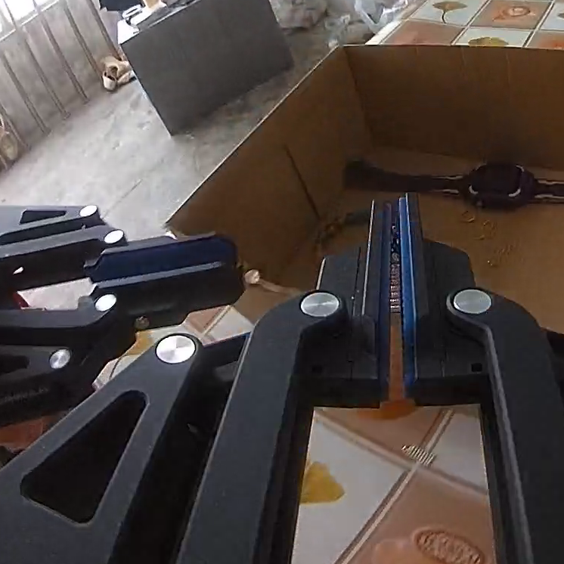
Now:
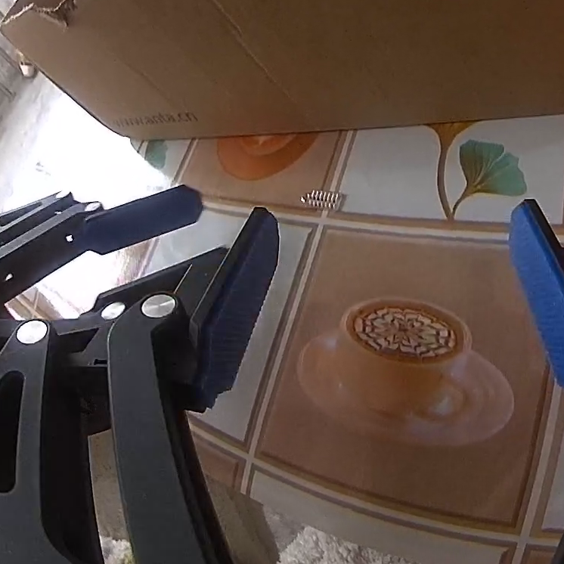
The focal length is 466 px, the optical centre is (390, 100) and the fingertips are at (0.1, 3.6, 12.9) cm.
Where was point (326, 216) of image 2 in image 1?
[418, 465]
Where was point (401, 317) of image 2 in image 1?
[451, 542]
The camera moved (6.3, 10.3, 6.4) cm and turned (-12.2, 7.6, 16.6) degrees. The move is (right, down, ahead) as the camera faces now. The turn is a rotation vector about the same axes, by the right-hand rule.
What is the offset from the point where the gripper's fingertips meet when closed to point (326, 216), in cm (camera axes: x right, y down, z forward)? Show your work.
Same point in image 1: (418, 465)
Lens distortion: too large to triangulate
Depth ≈ 18.0 cm
Right of the camera = (x - centre x) * depth / focal length = (326 - 390) * 18.0 / 466 = -2.5 cm
Down from the camera = (y - centre y) * depth / focal length = (216 - 100) * 18.0 / 466 = 4.5 cm
From the fingertips = (right, down, depth) - fingertips = (-2.5, 4.5, 18.0) - (0.1, 3.6, 12.9) = (-2.6, 0.9, 5.1) cm
Between the fingers? no
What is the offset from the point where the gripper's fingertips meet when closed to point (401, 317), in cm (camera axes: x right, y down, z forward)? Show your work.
Same point in image 1: (451, 542)
Lens distortion: too large to triangulate
Depth ≈ 14.4 cm
Right of the camera ≈ 0.4 cm
Down from the camera ≈ 7.3 cm
From the fingertips = (right, down, depth) - fingertips = (0.4, 7.3, 14.4) - (0.1, 3.6, 12.9) = (0.3, 3.7, 1.5) cm
Between the fingers? no
